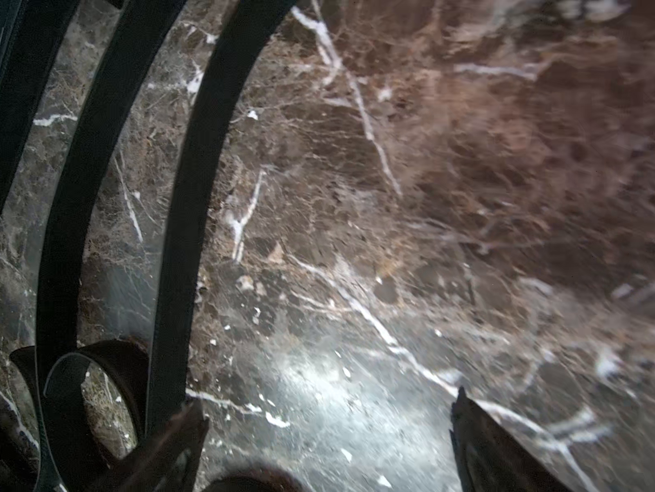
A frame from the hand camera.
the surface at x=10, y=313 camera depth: 0.359 m.
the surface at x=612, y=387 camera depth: 0.140 m.
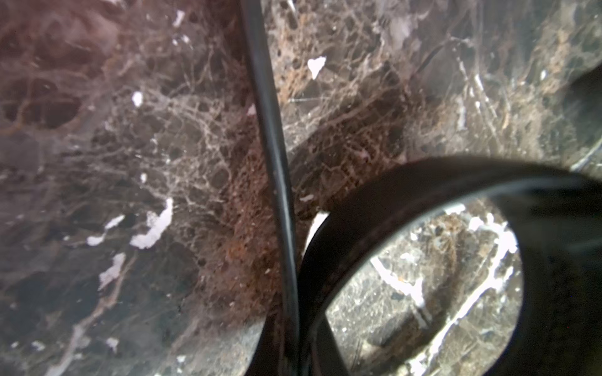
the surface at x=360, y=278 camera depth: 0.109 m.
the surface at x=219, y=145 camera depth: 0.083 m.
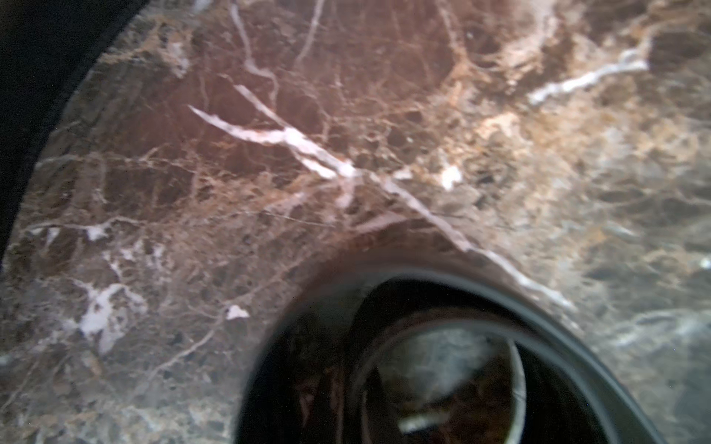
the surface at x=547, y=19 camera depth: 0.096 m.
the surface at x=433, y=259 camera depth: 0.097 m.
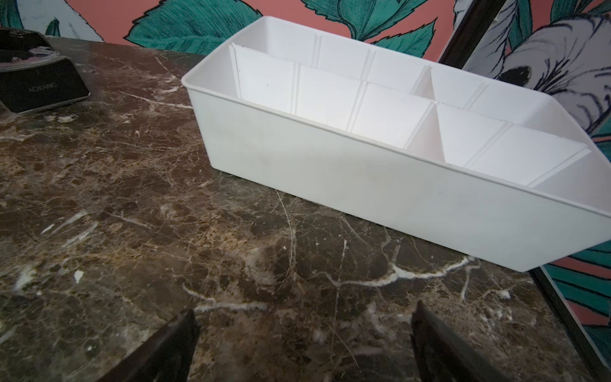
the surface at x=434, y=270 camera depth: 0.177 m.
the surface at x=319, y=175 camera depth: 0.172 m.
